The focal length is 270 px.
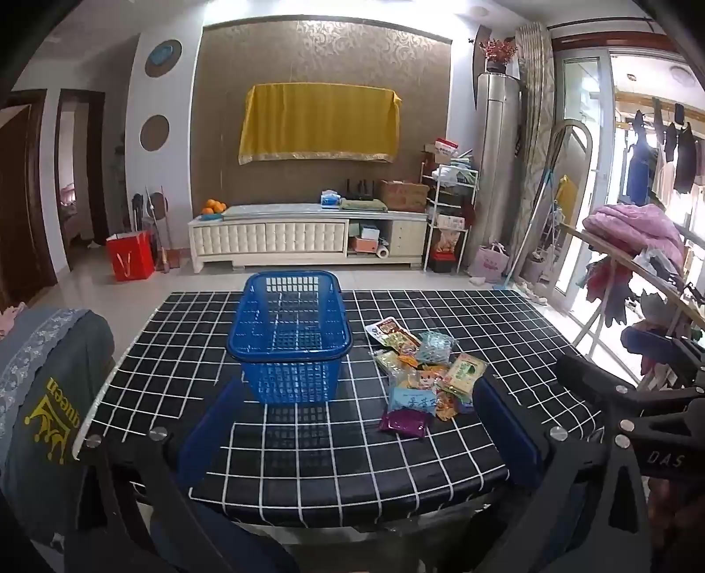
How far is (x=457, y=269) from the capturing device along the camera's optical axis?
81.89 inches

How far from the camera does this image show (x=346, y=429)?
384mm

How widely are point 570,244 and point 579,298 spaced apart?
414 millimetres

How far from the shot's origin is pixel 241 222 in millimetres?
1674

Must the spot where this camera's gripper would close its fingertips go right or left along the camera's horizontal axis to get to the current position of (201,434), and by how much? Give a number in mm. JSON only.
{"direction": "left", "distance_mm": 55}

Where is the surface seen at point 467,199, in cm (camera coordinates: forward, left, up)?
(182.9, -83.2, 72.7)

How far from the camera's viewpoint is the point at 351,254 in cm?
196.2

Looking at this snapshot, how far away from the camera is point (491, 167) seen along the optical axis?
1736mm

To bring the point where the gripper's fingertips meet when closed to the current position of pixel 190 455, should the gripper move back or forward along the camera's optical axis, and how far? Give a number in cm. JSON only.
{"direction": "back", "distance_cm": 6.4}

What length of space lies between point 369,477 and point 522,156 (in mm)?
2386

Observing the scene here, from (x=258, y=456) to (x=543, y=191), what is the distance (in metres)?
2.388

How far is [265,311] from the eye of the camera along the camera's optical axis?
567mm

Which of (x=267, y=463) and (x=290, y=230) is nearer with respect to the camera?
(x=267, y=463)

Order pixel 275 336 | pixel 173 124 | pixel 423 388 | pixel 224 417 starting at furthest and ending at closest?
pixel 173 124, pixel 275 336, pixel 423 388, pixel 224 417

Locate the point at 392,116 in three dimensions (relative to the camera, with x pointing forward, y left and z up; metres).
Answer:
(1.710, -0.265, 1.352)

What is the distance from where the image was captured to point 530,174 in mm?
1661

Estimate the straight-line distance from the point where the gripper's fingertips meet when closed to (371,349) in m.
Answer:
0.437

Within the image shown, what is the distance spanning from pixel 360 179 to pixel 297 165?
50.8 centimetres

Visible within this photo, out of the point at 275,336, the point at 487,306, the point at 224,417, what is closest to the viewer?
the point at 224,417

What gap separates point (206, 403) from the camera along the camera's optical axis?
0.087m

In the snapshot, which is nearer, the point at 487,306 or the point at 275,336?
the point at 275,336

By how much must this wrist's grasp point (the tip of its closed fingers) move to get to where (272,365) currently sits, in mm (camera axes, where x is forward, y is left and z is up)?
(217, 115, -60)

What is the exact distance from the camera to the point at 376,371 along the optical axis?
0.504 m

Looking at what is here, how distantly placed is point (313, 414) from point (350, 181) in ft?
6.290

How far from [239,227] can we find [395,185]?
1133 mm

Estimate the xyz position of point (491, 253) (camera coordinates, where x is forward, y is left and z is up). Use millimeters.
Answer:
(1868, -1020, 318)

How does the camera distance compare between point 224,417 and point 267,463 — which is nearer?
point 224,417
